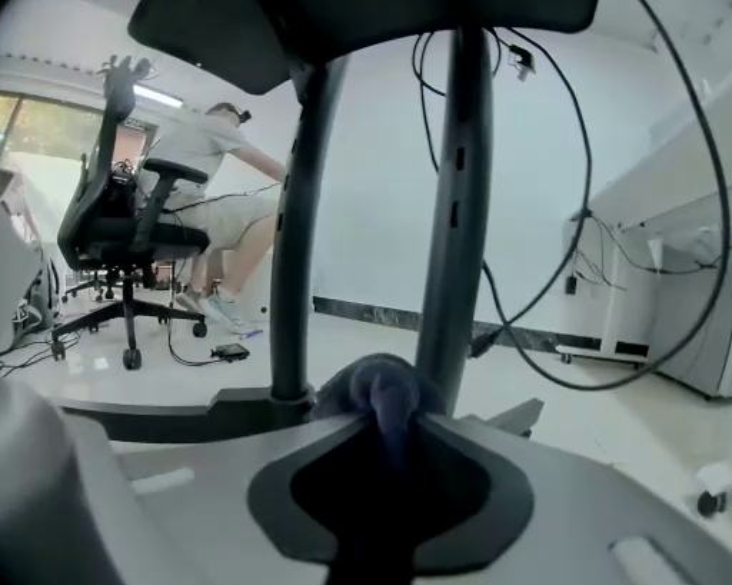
estimated 3D distance, the bunched dark bluish cloth at x=368, y=381 to the point at x=225, y=296 - 88.1 cm
closer: the bunched dark bluish cloth at x=368, y=381 or the point at x=245, y=382 - The bunched dark bluish cloth at x=368, y=381
the point at x=335, y=405 distance from lens - 10.8 cm
Distance (the point at x=230, y=286, the point at x=245, y=382) - 48.8 cm
the point at x=230, y=286 depth estimate - 82.0 cm
the point at x=225, y=296 z distance from camera - 78.9 cm
the point at x=350, y=394 camera range - 10.4 cm
camera range to the point at x=455, y=432 - 6.9 cm
